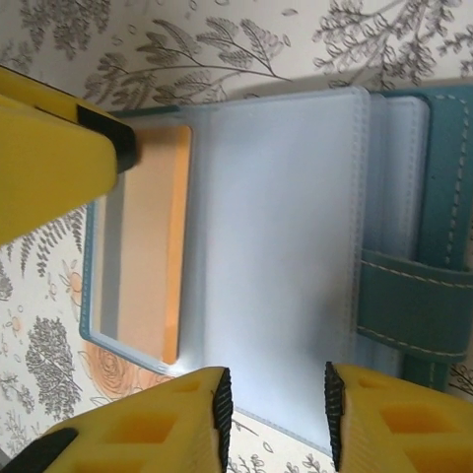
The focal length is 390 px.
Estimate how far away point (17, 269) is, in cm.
23.1
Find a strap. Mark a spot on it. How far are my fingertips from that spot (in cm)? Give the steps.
Where the fingertips would meet: at (278, 382), depth: about 9.3 cm
Strap: at (416, 307), depth: about 9.1 cm
Ahead = object depth - fingertip depth = 9.1 - 9.3 = -0.2 cm
Right of the fingertips: about 3.2 cm
Down from the fingertips: about -1.9 cm
Total distance = sqrt(ahead^2 + right^2 + down^2) = sqrt((-0.2)^2 + 3.2^2 + (-1.9)^2) = 3.7 cm
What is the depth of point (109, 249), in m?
0.158
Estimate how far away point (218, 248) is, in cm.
12.6
